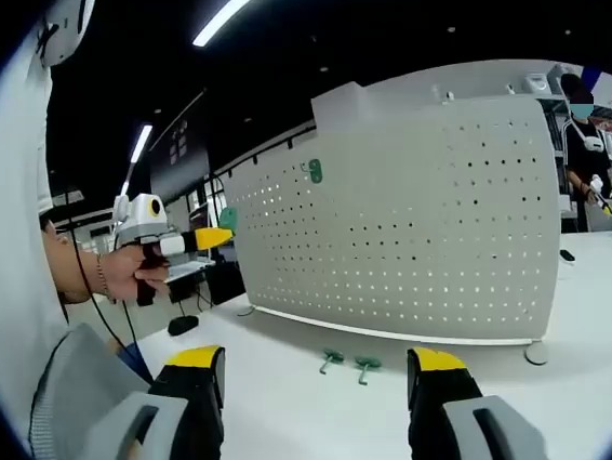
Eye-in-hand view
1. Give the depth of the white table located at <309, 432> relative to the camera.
19.5 centimeters.
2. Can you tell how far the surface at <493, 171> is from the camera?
22.5 centimeters.
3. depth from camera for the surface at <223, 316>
60.1 centimeters.
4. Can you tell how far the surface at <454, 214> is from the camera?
27.4 centimeters.
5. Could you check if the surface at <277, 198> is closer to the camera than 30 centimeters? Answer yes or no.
No.
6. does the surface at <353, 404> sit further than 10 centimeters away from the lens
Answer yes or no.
Yes.
